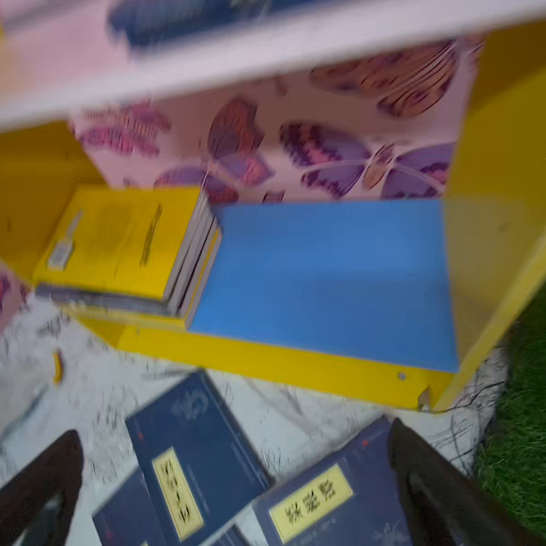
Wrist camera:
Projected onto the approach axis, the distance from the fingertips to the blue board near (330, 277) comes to 26 cm.
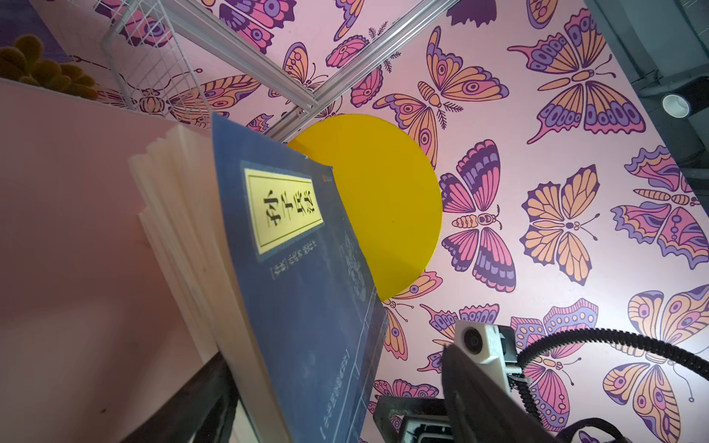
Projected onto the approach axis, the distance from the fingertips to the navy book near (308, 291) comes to 3 cm.
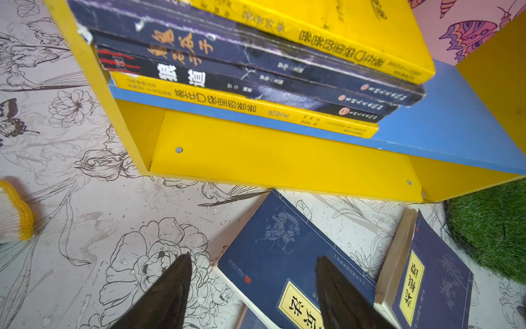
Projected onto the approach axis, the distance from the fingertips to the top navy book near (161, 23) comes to 4 cm.
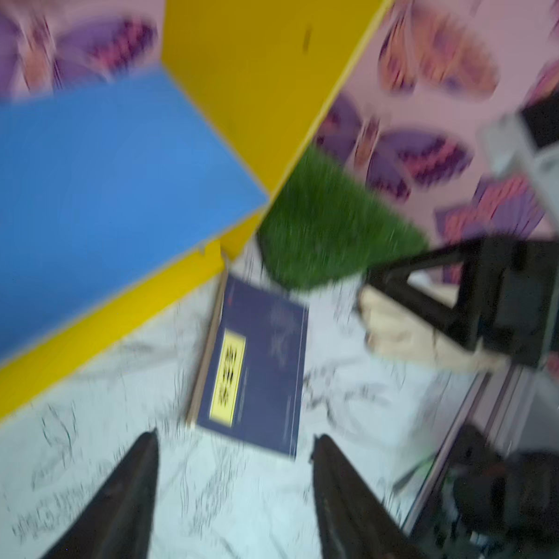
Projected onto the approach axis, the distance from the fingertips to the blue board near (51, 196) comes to 20 cm.
